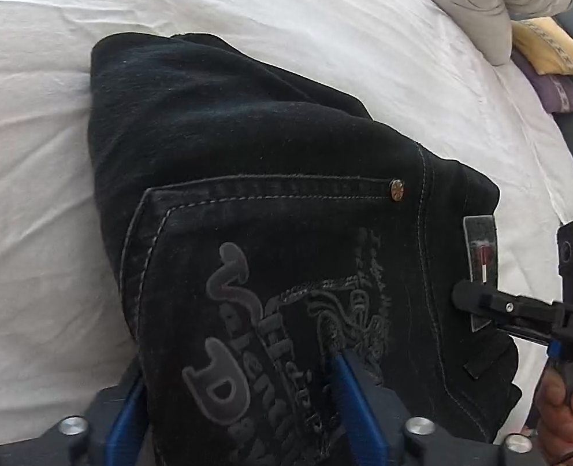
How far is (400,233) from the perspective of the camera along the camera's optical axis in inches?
7.12

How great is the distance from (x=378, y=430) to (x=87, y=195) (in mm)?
123

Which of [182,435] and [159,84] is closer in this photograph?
[182,435]

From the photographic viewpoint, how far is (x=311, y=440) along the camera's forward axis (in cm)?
10.5

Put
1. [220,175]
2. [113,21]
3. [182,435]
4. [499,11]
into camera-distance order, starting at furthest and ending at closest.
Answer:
[499,11] > [113,21] > [220,175] > [182,435]

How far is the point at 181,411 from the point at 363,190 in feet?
0.38

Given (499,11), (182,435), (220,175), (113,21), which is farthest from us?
(499,11)

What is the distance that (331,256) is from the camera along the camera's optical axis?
0.14 metres

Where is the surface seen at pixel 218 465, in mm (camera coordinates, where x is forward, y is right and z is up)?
(85, -18, -66)

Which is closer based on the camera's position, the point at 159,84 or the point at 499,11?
the point at 159,84

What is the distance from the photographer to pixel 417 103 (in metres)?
0.34

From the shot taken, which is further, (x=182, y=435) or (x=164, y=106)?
(x=164, y=106)

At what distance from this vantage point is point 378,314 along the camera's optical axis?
0.16m

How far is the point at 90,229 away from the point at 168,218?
0.04 m

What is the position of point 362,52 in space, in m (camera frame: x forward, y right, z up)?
(0.309, 0.076, 0.174)

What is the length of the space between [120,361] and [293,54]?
0.723 feet

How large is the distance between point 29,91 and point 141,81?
0.174 feet

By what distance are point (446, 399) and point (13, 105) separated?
27.1 centimetres

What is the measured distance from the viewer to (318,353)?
11.8 cm

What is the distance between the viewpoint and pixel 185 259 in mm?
94

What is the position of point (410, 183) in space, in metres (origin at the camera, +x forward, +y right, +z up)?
(0.187, 0.068, 0.028)

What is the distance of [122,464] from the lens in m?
0.06

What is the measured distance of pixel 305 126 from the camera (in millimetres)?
137
